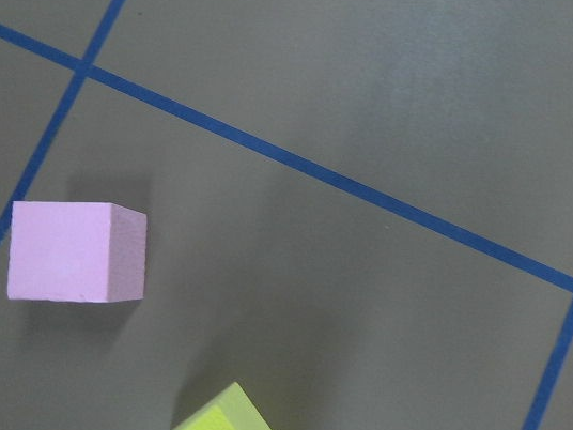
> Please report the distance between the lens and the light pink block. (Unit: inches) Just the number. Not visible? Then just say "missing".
12.1
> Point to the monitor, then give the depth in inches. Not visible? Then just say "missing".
missing
